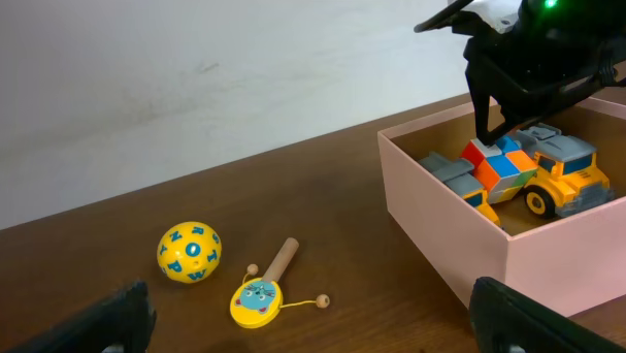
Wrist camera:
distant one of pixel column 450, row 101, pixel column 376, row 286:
pixel column 450, row 101
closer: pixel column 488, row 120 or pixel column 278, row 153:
pixel column 488, row 120
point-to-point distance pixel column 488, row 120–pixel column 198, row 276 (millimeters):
322
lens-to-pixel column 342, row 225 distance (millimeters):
393
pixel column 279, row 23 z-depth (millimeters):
540
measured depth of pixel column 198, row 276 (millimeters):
342
